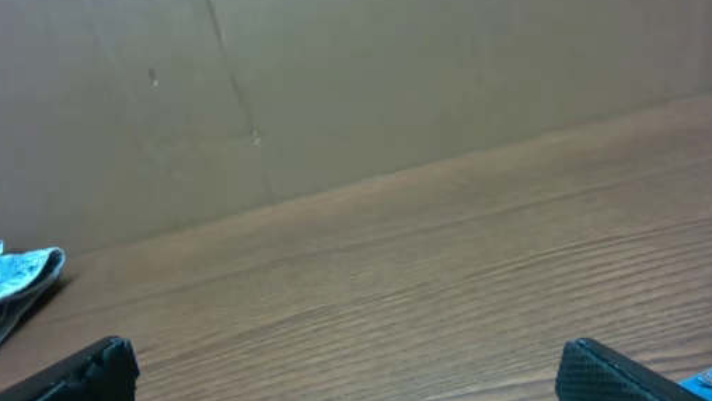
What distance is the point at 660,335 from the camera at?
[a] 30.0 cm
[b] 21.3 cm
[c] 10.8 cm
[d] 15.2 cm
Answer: [a]
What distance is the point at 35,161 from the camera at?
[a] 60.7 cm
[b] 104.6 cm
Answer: [a]
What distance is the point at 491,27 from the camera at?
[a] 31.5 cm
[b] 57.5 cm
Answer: [b]
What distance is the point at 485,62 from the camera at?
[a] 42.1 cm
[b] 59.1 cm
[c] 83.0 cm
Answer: [b]
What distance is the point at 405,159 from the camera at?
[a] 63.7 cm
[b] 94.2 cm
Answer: [a]
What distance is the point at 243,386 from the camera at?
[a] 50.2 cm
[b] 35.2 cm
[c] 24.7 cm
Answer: [b]
